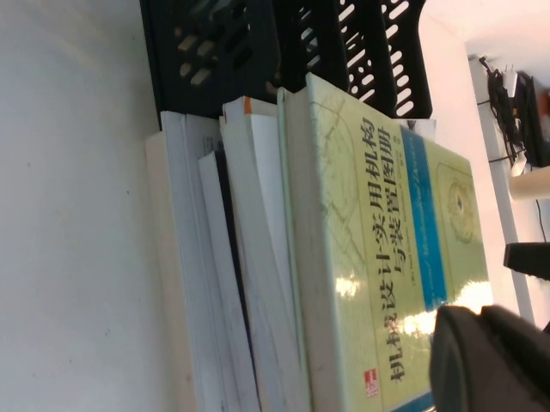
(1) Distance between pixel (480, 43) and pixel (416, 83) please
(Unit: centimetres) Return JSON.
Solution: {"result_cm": 68.4}
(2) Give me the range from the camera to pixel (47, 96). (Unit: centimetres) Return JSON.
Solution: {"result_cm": 31.8}
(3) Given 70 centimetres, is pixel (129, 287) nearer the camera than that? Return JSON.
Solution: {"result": true}
